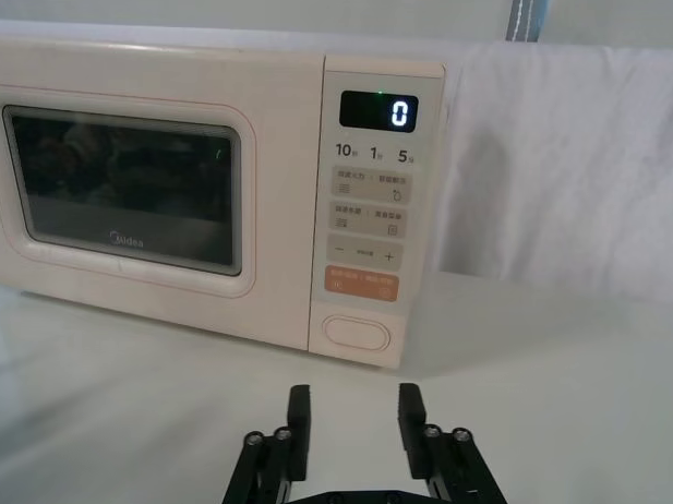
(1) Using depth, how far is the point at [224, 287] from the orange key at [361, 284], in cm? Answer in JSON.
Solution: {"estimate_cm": 12.3}
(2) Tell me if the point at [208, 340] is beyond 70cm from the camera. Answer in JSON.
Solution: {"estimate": false}
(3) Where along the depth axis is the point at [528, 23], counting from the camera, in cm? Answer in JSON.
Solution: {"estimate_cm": 64.0}
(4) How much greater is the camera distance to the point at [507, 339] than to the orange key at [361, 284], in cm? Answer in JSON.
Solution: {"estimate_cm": 10.4}
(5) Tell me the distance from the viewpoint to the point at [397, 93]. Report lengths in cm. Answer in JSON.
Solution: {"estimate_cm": 28.6}
